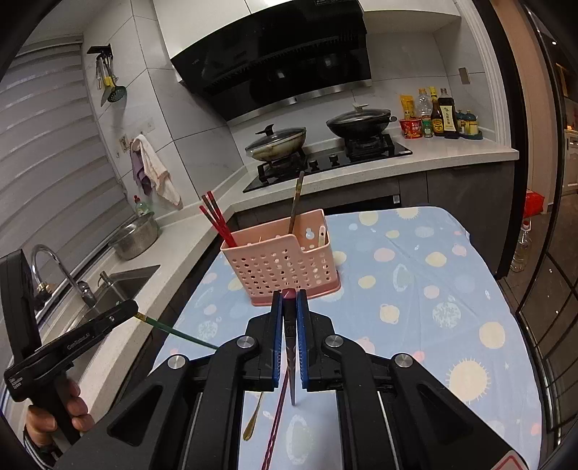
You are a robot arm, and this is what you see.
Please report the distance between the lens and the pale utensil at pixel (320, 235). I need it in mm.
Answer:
Around 408 mm.
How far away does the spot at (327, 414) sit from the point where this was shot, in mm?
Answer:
Around 225 mm.
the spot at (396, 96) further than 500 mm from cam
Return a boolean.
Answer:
True
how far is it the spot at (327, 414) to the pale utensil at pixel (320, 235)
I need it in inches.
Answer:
Around 11.7 in.
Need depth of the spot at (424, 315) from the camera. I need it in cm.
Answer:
Around 29.6 cm.
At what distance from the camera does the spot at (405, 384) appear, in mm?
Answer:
Around 53 mm.
